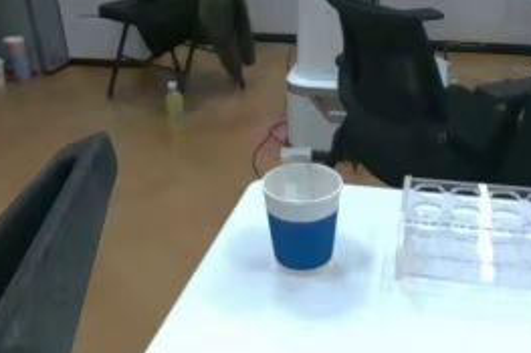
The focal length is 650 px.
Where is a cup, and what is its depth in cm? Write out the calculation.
Pixel: (301, 184)
Endpoints: (302, 164), (302, 269)
Size in pixels = 269 − 164 = 105 px
Actual size ≈ 10.3 cm
Depth = focal length × actual size ÷ size in pixels = 650 × 10.3 ÷ 105 = 63.8 cm
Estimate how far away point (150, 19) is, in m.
2.714
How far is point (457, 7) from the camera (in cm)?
347.8
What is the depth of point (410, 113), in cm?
130.9
